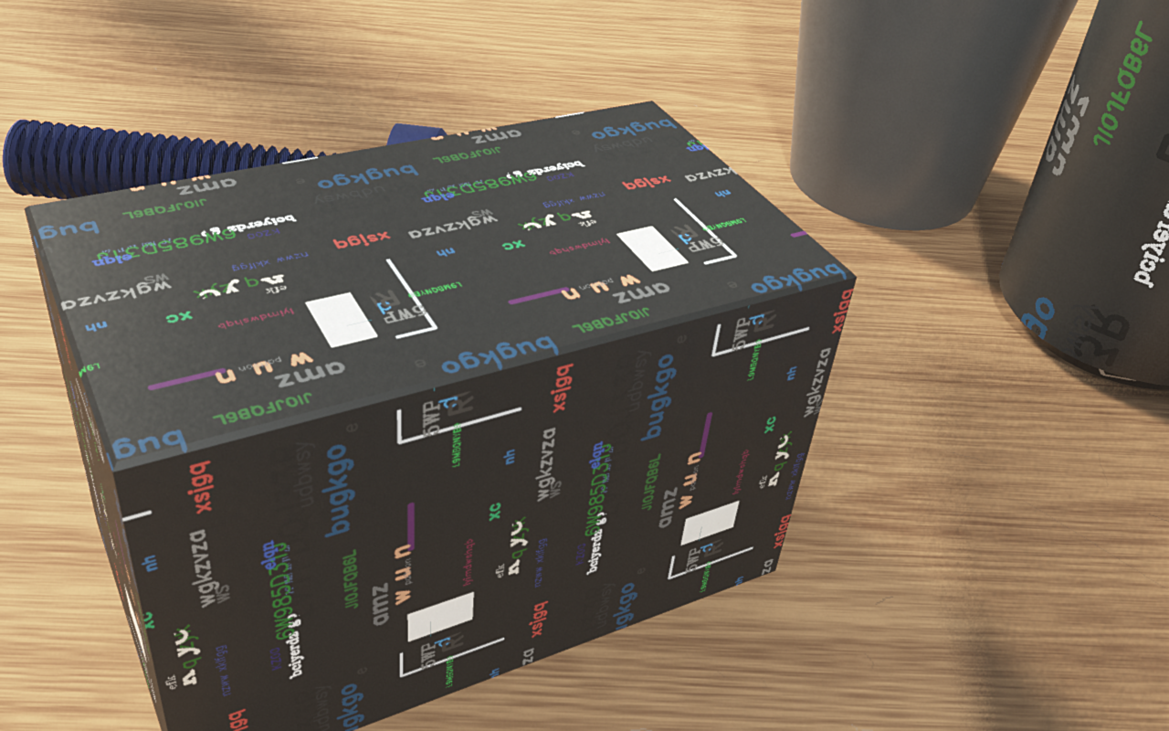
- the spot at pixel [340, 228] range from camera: 19.8 cm
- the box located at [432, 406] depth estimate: 17.2 cm
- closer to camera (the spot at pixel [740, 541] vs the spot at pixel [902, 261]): the spot at pixel [740, 541]
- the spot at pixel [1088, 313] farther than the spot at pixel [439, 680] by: 8.5 cm
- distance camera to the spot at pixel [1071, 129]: 29.0 cm
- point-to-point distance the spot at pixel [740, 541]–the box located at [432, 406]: 8.5 cm
